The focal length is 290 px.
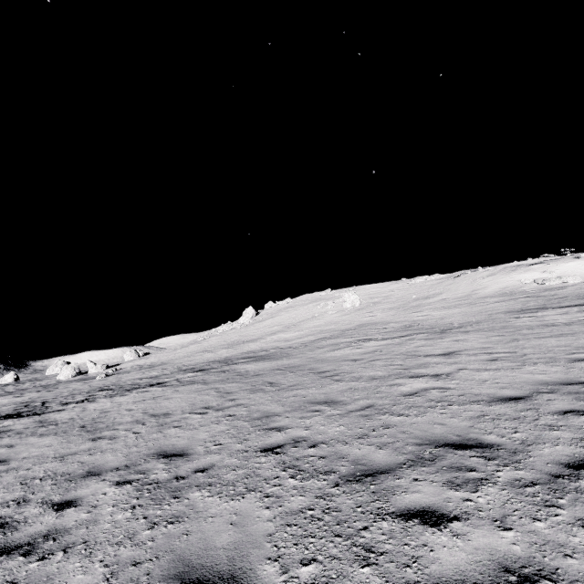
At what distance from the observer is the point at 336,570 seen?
9.41 ft

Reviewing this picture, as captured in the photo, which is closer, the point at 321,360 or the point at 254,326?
the point at 321,360

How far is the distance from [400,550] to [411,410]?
4.14m

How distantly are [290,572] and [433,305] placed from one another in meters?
31.5

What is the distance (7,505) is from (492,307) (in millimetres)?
27122

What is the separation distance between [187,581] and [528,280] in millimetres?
36651

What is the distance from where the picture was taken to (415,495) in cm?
380

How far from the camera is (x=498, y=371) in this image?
8531 mm

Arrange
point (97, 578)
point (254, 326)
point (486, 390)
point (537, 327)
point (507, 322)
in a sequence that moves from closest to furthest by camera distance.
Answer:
point (97, 578) < point (486, 390) < point (537, 327) < point (507, 322) < point (254, 326)

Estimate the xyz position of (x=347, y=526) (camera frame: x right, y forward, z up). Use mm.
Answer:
(652, 3447, -2763)

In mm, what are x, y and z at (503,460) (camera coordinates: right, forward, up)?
(3069, 4242, -2446)

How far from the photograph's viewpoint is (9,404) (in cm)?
2256

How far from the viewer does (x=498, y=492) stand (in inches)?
142

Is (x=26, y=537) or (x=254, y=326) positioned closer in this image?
(x=26, y=537)

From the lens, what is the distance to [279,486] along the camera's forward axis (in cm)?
451

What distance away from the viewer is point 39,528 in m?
4.45

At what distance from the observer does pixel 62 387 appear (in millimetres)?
31188

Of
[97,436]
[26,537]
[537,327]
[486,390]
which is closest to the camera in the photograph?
[26,537]

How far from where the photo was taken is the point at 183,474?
543 centimetres

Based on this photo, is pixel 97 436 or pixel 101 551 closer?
pixel 101 551

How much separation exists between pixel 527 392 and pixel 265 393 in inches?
299

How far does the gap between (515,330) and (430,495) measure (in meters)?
13.8

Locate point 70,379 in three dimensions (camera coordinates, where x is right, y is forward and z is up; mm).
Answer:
(-31615, 41719, -12450)
